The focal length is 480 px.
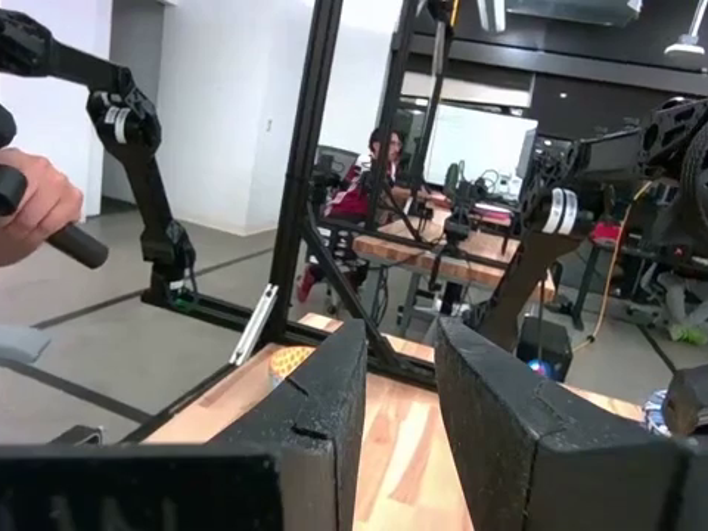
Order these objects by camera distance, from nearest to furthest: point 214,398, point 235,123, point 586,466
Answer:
point 586,466 → point 214,398 → point 235,123

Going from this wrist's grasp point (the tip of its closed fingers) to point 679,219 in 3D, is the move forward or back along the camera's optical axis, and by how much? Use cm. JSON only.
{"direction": "forward", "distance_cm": 18.0}

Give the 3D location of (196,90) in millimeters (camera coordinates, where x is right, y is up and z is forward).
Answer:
(-1482, 1654, 4541)

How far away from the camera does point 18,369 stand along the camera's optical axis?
2.034 metres

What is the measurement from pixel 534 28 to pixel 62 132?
4116 millimetres

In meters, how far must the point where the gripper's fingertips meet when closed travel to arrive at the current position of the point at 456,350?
0.020

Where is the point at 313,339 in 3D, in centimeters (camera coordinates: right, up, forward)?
(-7.3, -13.5, 87.4)

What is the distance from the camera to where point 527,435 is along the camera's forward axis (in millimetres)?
64

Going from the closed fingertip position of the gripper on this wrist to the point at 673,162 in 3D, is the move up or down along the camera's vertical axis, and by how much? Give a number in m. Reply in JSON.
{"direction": "up", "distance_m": 0.085}

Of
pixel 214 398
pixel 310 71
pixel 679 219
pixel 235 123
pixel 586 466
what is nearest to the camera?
pixel 586 466

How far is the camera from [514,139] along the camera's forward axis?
343.6 cm

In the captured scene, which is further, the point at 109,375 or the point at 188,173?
the point at 188,173

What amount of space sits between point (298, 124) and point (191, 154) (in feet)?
13.995

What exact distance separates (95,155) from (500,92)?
12.015 feet

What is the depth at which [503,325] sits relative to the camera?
71.7 centimetres

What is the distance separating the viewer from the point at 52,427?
1730 millimetres

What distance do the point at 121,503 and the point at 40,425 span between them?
2.098 metres

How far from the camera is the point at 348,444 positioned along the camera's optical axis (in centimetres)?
6.8

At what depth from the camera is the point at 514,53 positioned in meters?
4.410

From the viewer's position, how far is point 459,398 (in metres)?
0.089

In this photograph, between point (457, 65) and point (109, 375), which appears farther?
point (457, 65)

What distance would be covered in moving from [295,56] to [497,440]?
4.948 meters

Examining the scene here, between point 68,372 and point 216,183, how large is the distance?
2873 mm

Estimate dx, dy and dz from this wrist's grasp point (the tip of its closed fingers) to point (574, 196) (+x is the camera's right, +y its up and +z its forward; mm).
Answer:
(236, 95, 423)

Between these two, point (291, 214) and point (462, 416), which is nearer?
point (462, 416)

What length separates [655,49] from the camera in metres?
4.040

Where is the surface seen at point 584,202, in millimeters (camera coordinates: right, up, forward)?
(262, 71, 535)
